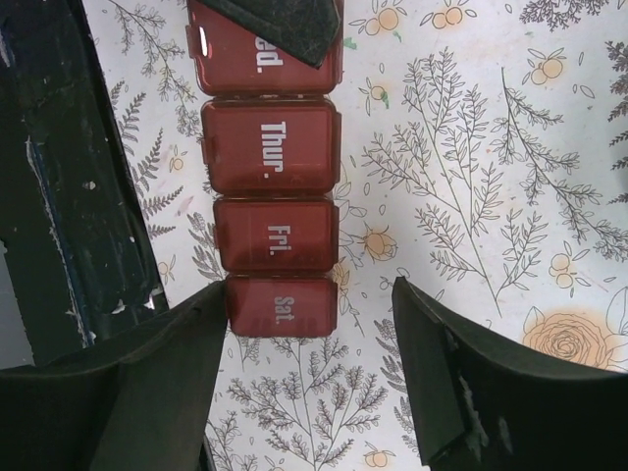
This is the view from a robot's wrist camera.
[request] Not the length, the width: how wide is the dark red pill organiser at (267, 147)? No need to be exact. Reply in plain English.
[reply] Best guess: 3 centimetres.
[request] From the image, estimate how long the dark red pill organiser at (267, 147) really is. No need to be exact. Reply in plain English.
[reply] Around 4 centimetres, longest side.
